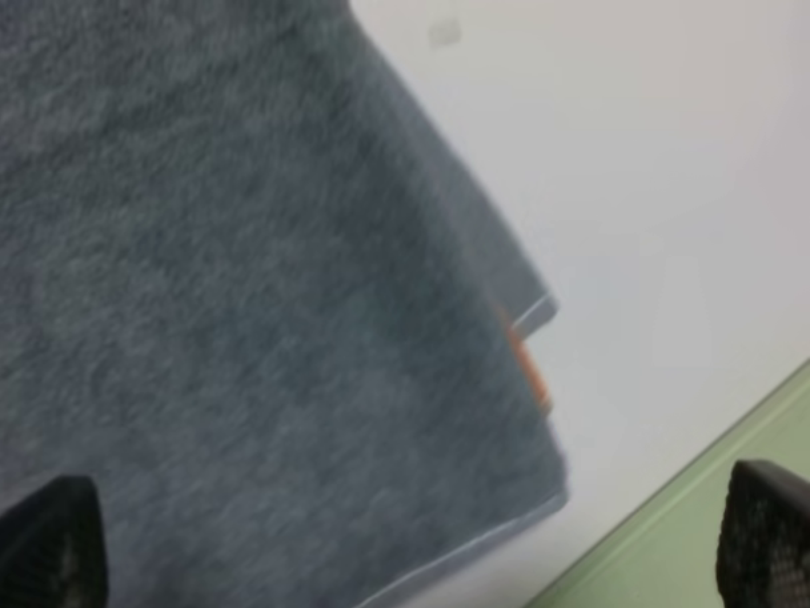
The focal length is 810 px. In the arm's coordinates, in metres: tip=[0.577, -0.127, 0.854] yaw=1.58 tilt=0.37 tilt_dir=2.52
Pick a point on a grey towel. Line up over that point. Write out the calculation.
Grey towel: pixel (225, 314)
Spot straight below the gripper: (301, 397)
Error right in the image ≈ -0.020 m
Error up in the image ≈ 0.022 m
Image right, in the arm's axes = (cos(yaw), sin(yaw)) = (cos(1.58), sin(1.58)) = (-0.009, 1.000)
Image up, in the arm's axes = (-sin(yaw), cos(yaw)) = (-1.000, -0.009)
Move = error right × image right + error up × image up = -0.020 × (-0.009, 1.000) + 0.022 × (-1.000, -0.009) = (-0.022, -0.020) m
Target = tip + move = (0.577, -0.127) + (-0.022, -0.020) = (0.555, -0.147) m
Length of the move = √((-0.022)² + (-0.020)²) = 0.030 m
Lined up before moving (within 0.02 m)? 0.030 ≥ 0.02, so no
